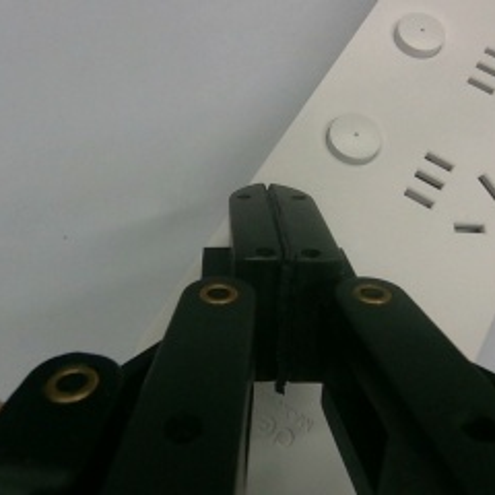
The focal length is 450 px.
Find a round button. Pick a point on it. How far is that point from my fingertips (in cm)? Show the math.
Where the fingertips would meet: at (275, 255), depth: about 11.2 cm
Round button: at (355, 139), depth: about 12.2 cm
Ahead = object depth - fingertip depth = 12.2 - 11.2 = 1.0 cm
Right of the fingertips: about 2.3 cm
Down from the fingertips: about -3.2 cm
Total distance = sqrt(ahead^2 + right^2 + down^2) = sqrt(1.0^2 + 2.3^2 + (-3.2)^2) = 4.1 cm
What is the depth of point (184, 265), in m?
0.142
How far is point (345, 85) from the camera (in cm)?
13.0
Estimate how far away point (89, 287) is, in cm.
14.0
